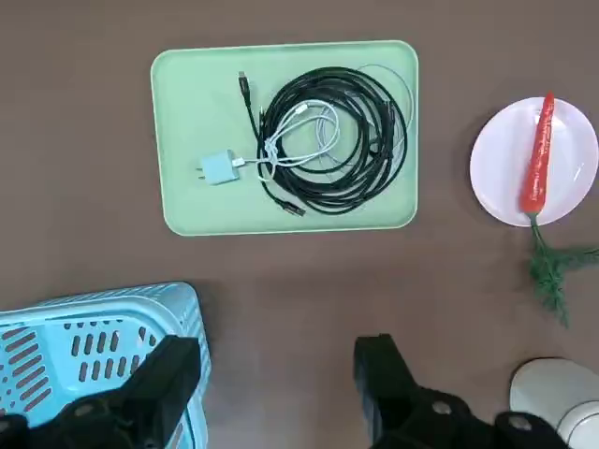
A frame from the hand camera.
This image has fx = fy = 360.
Hey, how wide's the green tray, in metres? About 0.269 metres
how long is the green tray
Use metres. About 0.383 metres
From where this photo was taken, how far away is the toy carrot, in metres? About 0.511 metres
